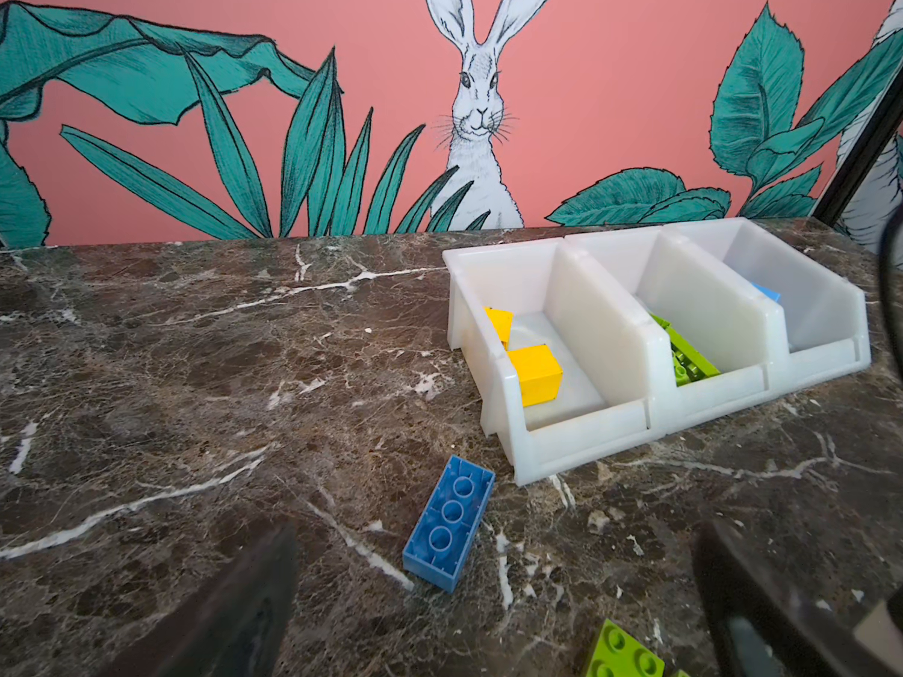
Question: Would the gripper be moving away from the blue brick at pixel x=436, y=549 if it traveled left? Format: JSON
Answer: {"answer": false}

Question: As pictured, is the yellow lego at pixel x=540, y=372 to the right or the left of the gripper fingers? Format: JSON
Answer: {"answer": "right"}

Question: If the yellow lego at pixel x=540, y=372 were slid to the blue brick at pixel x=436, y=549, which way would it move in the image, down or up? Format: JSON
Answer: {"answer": "down"}

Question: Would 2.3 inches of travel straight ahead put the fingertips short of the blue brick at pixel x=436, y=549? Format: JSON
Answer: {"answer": true}

